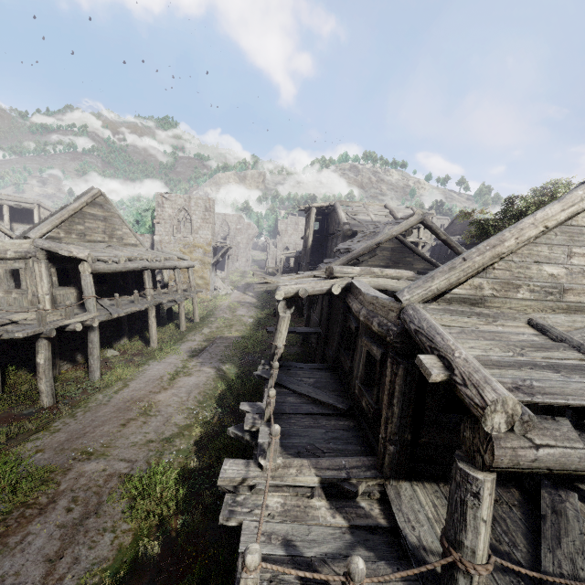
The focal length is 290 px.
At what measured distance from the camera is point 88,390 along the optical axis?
11750 mm

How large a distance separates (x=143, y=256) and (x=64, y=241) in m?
3.66

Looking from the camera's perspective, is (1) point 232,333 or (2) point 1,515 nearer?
(2) point 1,515

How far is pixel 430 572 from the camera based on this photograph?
3.78 metres

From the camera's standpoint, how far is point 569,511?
467 cm

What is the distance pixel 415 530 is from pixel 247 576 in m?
2.65

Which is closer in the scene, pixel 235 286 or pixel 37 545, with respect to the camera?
pixel 37 545

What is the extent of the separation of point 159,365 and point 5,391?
5.53 meters

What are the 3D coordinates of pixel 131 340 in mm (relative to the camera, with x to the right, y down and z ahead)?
(-10350, 3079, 18766)

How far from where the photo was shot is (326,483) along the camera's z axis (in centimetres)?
513

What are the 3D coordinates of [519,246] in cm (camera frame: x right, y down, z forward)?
(412, -84, 530)

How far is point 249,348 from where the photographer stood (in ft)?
59.1

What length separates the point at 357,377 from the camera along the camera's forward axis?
7.50 m

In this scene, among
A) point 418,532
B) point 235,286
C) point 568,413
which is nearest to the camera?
point 418,532

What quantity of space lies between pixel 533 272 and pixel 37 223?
20637 millimetres

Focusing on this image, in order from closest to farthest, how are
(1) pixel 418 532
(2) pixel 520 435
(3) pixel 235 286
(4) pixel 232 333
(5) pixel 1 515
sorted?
(2) pixel 520 435 < (1) pixel 418 532 < (5) pixel 1 515 < (4) pixel 232 333 < (3) pixel 235 286

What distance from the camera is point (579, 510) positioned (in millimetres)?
4688

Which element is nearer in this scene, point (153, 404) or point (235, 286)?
point (153, 404)

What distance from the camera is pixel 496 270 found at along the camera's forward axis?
5.47m

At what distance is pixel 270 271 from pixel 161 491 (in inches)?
2043

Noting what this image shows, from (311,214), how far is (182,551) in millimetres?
24897

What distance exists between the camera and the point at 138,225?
37.6 m

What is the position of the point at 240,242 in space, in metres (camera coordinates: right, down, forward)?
(-10.03, -9.67, 56.78)
